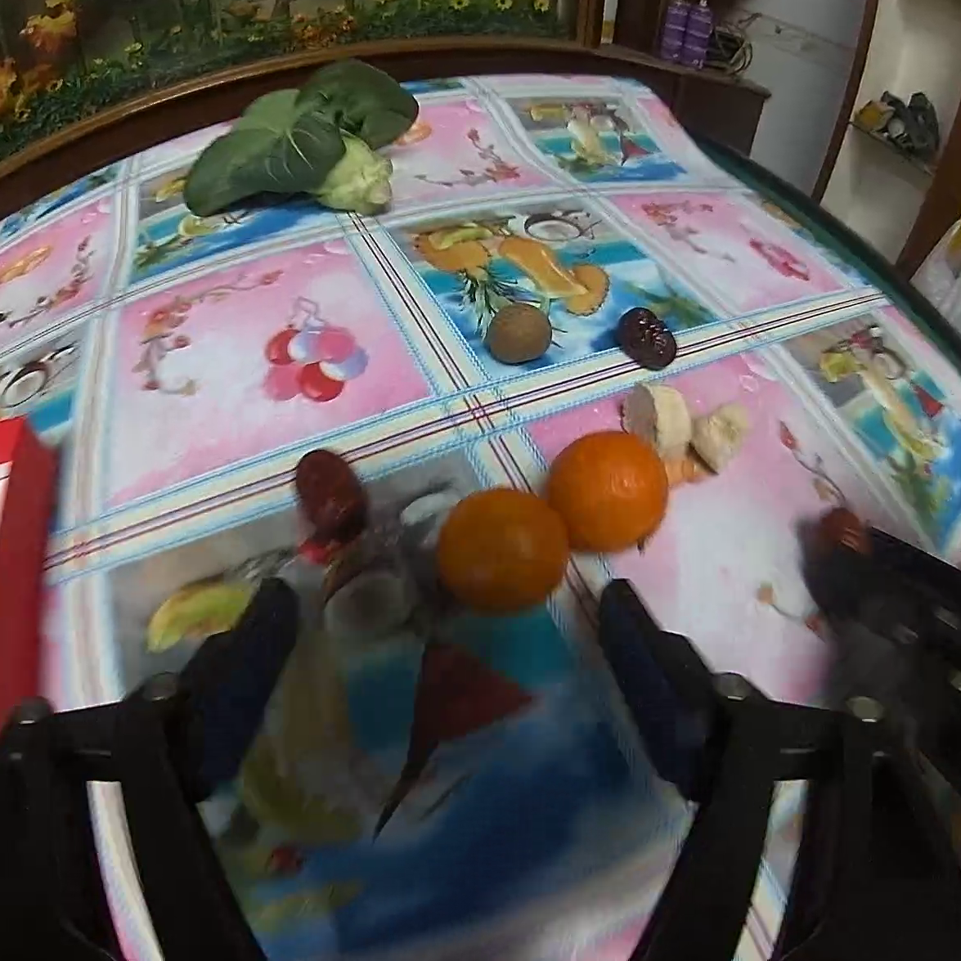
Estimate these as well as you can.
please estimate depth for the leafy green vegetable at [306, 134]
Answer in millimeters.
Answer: 213 mm from the camera.
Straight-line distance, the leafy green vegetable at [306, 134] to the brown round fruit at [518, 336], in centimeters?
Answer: It's about 16.3 cm.
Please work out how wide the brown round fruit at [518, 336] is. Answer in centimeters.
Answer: Close to 2.1 cm.
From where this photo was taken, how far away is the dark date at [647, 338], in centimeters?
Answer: Roughly 16.7 cm from the viewpoint.
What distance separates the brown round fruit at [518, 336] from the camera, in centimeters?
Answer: The brown round fruit at [518, 336] sits about 16.5 cm away.
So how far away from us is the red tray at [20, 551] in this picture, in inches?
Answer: It's 4.3 in away.
